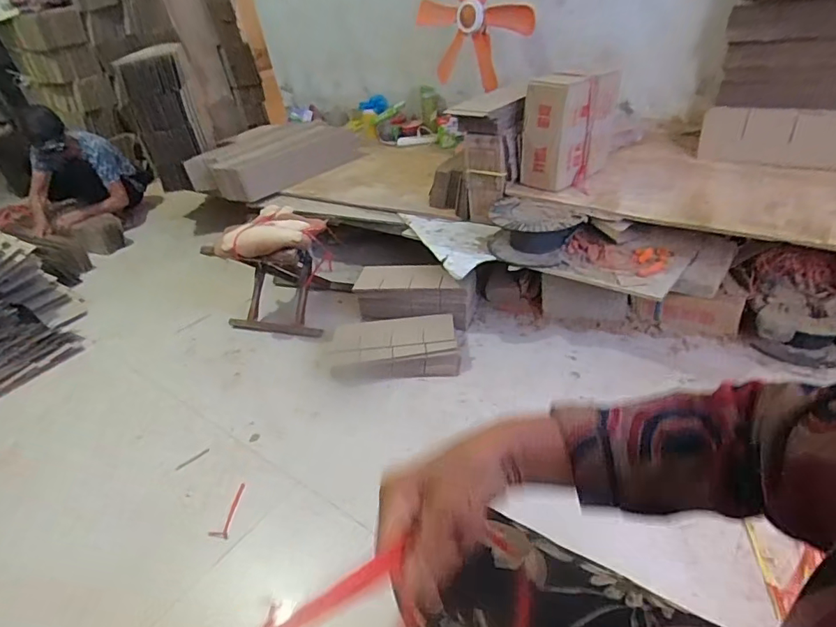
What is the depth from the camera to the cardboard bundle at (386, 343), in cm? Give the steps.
Edges: (327, 351), (461, 344)
Real size across the line of sight ≈ 37.5 cm
Size in pixels = √((461 − 327)² + (351 − 344)²) = 134 px
Focal length ≈ 500 px
Depth = focal length × real size / size in pixels = 500 × 37.5 / 134 = 139.9 cm
